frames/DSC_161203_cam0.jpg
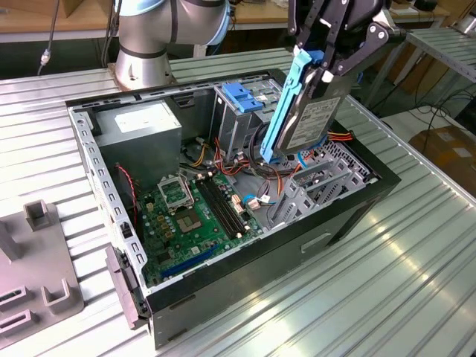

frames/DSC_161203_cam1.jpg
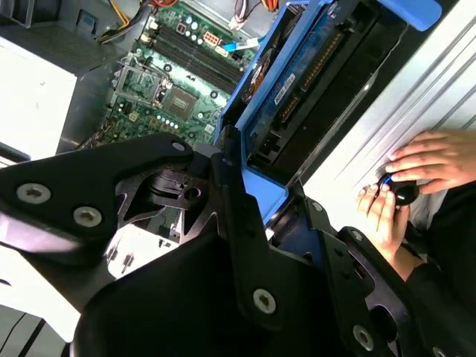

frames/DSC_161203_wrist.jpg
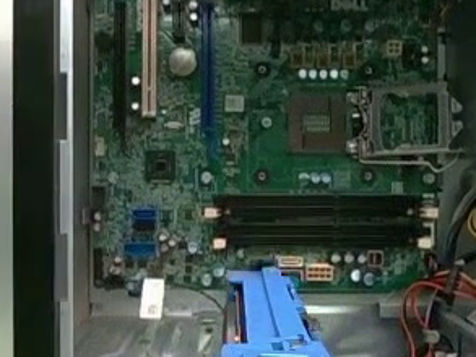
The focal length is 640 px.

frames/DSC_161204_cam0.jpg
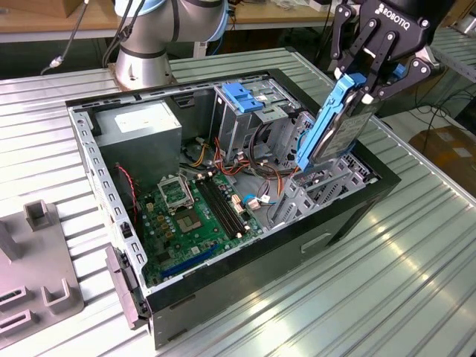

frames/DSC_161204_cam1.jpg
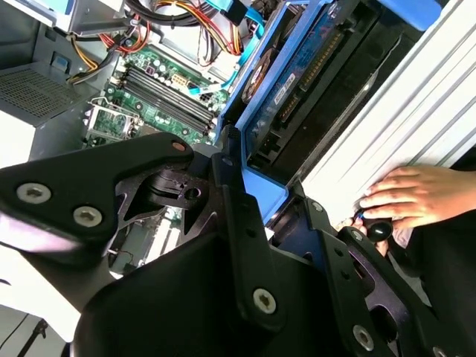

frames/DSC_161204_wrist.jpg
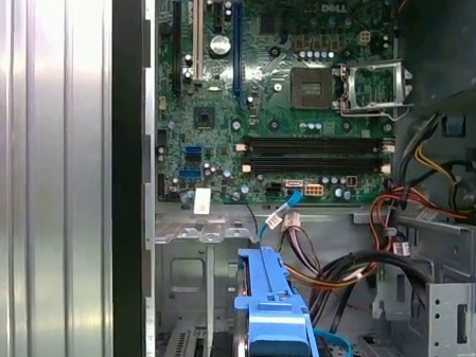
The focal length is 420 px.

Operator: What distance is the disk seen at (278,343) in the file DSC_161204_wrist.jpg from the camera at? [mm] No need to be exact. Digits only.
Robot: 116
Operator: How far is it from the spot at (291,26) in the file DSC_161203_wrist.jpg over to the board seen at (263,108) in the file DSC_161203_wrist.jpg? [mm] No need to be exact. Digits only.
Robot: 60
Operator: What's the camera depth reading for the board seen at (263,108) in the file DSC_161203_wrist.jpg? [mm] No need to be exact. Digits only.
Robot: 453
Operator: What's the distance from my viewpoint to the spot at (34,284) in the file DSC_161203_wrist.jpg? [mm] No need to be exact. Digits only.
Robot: 296
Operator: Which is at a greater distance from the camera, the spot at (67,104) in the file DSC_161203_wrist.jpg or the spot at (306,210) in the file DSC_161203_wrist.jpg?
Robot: spot at (306,210) in the file DSC_161203_wrist.jpg
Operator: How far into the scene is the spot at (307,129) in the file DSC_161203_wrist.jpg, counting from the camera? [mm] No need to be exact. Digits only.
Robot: 453
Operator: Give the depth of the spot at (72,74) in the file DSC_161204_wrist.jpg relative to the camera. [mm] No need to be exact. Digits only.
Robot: 440
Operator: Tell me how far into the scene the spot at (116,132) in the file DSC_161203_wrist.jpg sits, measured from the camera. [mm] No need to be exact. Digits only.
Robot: 449
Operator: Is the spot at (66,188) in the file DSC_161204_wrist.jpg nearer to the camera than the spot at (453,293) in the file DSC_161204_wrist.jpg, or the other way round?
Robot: spot at (453,293) in the file DSC_161204_wrist.jpg
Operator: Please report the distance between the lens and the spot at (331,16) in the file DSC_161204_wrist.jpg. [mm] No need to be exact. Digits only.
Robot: 432
